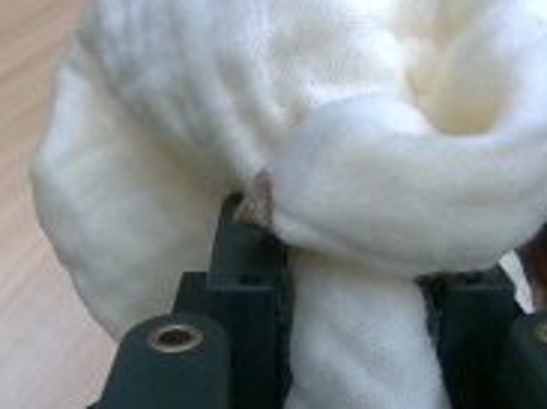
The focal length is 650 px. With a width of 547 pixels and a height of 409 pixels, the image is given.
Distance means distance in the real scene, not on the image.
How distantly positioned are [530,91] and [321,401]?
0.150ft

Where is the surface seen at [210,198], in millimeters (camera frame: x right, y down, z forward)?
(-11, -1, 112)

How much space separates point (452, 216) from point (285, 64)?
0.032 meters

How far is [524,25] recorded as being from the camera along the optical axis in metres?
0.082

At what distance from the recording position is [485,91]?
83 mm

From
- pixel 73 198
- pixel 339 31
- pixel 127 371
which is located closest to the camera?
pixel 127 371

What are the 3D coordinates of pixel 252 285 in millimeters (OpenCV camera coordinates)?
(-3, 10, 82)

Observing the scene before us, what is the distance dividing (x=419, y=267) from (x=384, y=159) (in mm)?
15

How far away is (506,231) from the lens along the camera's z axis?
0.257 feet

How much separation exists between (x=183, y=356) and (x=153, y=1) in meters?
0.055

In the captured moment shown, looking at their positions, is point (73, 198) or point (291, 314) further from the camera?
point (73, 198)

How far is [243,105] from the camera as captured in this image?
9.3cm

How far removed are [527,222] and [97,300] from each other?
0.079 meters

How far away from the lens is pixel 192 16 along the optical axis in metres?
0.095

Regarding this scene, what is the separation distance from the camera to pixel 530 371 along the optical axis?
6.9 centimetres

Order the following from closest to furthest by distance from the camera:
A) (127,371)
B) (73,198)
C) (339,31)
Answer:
(127,371) < (339,31) < (73,198)

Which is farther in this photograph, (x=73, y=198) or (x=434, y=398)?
(x=73, y=198)

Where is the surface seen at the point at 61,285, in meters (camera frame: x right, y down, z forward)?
(-0.108, 0.041, 0.331)

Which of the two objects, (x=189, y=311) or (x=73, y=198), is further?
(x=73, y=198)

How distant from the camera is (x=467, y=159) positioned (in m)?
0.074

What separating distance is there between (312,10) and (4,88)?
383 mm

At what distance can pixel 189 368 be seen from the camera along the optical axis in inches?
2.73

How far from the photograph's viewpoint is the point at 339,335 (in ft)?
0.269
